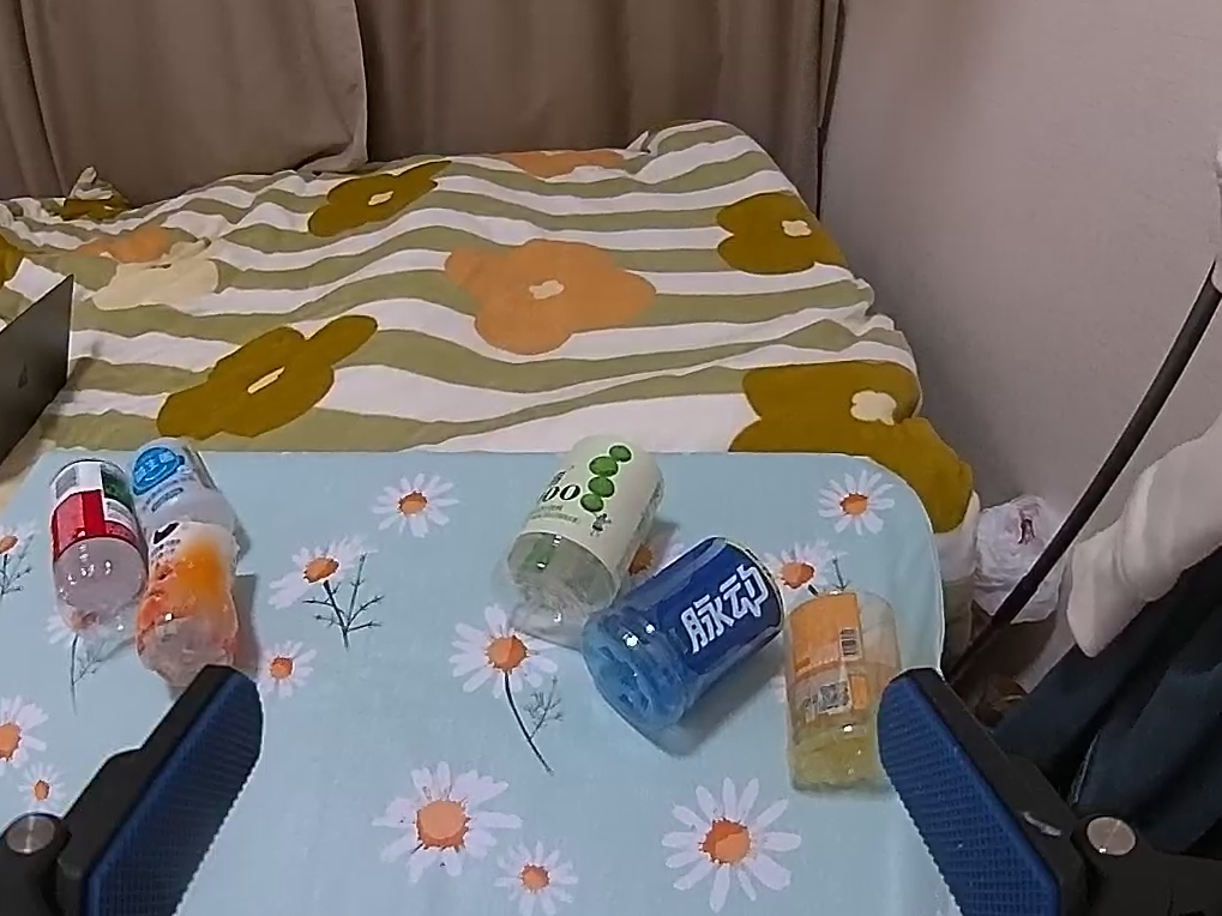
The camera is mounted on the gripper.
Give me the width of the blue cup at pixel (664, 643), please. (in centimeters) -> About 6.0 cm.
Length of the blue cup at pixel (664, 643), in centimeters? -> About 10.2 cm.
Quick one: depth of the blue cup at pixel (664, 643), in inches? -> About 12.8 in.
